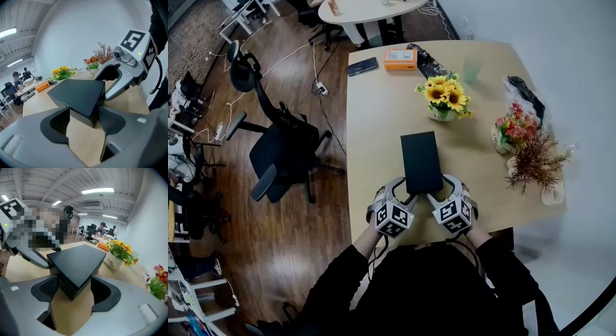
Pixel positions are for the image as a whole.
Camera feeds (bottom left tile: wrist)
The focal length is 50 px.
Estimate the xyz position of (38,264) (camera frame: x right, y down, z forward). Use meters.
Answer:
(-0.095, 0.029, 0.080)

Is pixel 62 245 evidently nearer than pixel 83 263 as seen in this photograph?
No

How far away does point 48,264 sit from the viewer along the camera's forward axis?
9.5 centimetres

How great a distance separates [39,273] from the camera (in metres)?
0.143

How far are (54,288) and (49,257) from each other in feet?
0.223

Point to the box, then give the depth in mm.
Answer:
(77, 261), 111 mm

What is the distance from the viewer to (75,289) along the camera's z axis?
0.232 ft

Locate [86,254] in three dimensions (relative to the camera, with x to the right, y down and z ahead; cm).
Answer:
(0.7, 0.6, 13.8)

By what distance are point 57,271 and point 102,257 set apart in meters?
0.124

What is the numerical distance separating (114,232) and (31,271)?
1.522m

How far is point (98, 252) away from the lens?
160 millimetres

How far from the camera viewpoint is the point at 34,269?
0.474ft

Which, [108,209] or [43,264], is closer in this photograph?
[43,264]

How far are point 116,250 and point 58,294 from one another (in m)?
0.341

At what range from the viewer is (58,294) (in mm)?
115

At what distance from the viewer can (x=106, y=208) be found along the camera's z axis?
320.2 centimetres

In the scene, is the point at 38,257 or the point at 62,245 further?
the point at 62,245

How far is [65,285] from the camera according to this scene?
0.296 ft
